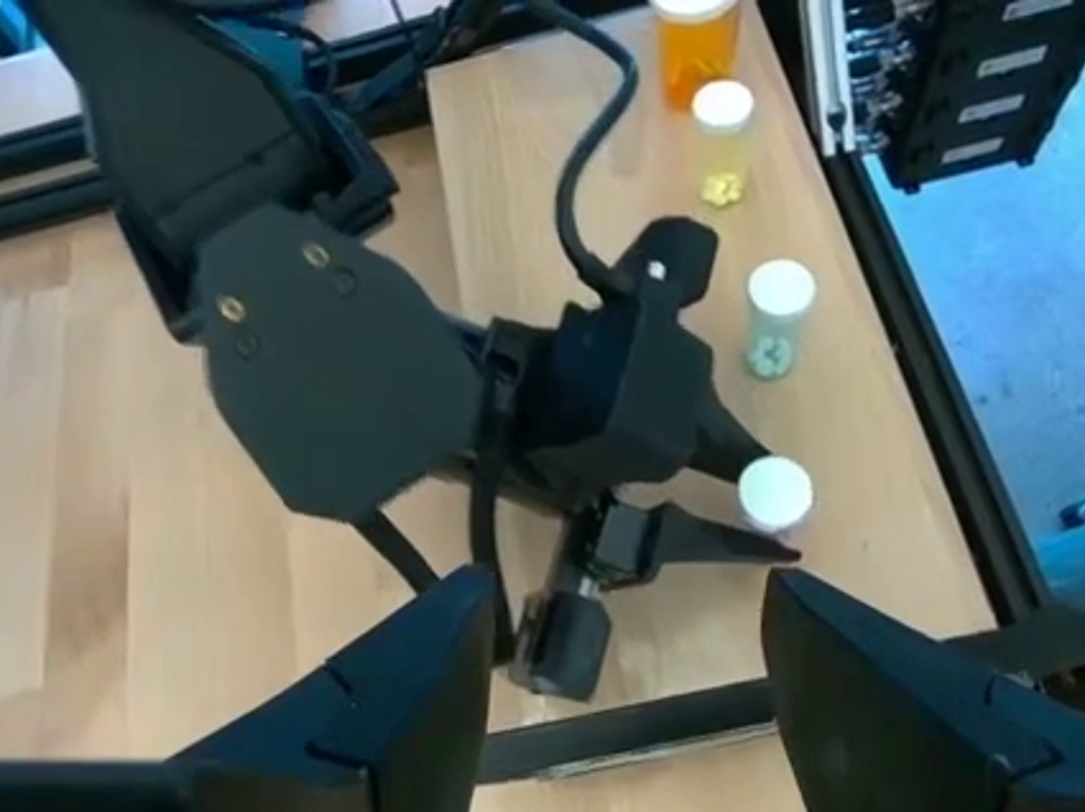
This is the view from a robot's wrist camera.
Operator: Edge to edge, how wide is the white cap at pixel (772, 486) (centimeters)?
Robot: 2.7 cm.
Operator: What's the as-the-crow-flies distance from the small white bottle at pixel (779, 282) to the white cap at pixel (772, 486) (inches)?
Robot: 3.5 in.
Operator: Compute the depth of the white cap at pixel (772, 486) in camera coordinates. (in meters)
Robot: 0.305 m.
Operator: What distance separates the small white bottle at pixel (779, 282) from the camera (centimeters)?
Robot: 33.5 cm.
